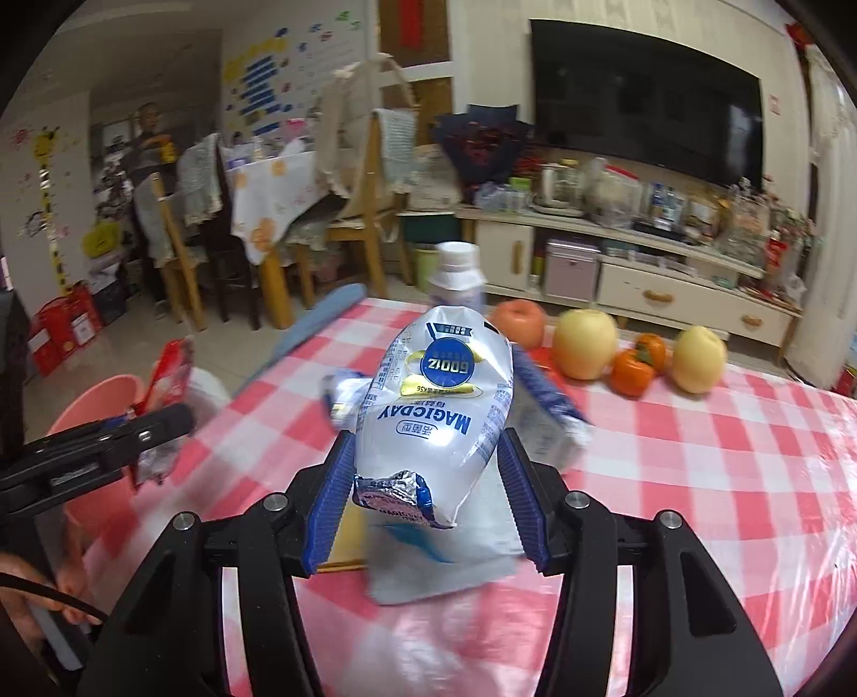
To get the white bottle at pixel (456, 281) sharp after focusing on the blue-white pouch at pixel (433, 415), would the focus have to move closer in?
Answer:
No.
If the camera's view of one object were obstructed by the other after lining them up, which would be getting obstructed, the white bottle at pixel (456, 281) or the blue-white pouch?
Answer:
The white bottle.
